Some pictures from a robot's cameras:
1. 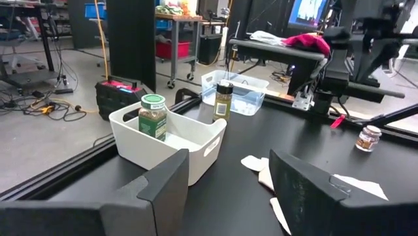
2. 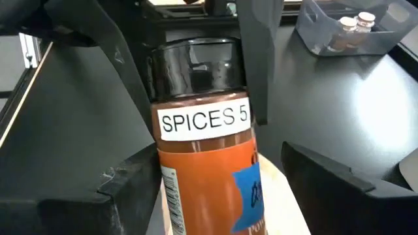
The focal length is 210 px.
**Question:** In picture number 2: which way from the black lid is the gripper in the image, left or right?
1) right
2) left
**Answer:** 1)

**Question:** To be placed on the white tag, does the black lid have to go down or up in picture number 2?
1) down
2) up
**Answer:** 1)

